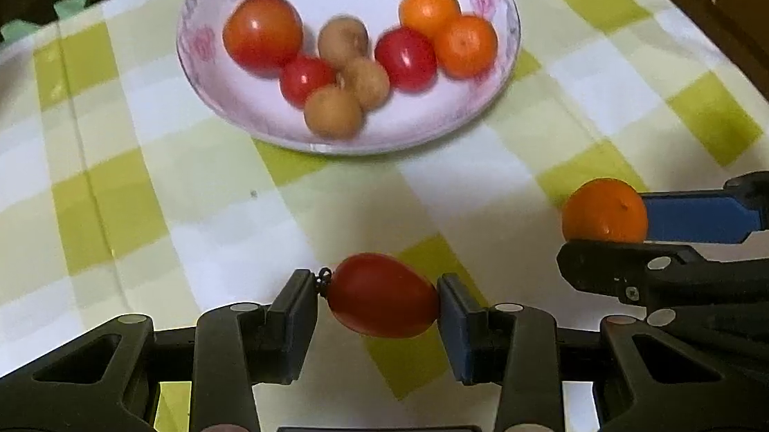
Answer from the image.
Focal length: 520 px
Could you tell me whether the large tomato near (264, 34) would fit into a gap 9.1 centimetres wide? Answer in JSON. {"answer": true}
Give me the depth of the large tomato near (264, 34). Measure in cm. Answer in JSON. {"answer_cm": 24.3}
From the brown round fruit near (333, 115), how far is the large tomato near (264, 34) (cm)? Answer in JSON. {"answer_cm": 5.6}
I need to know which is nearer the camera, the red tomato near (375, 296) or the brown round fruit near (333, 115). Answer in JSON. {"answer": "red tomato"}
